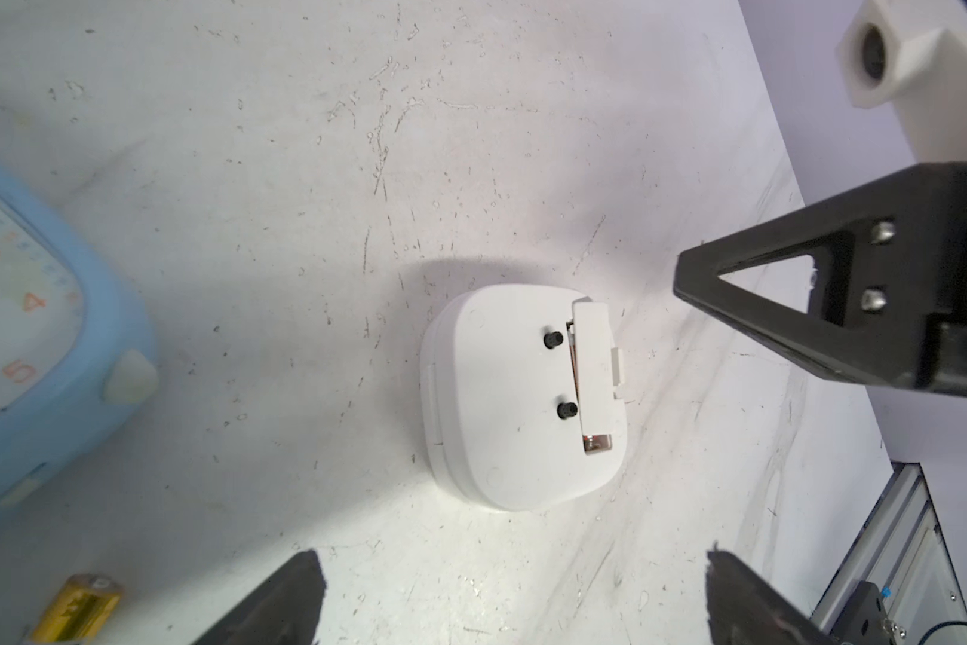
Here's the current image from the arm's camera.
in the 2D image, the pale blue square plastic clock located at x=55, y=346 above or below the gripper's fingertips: above
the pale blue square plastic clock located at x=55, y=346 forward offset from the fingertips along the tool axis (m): 0.027
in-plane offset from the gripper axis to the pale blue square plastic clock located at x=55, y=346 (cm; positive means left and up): 11.5, 4.3
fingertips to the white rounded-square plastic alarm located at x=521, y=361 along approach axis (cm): 8.7
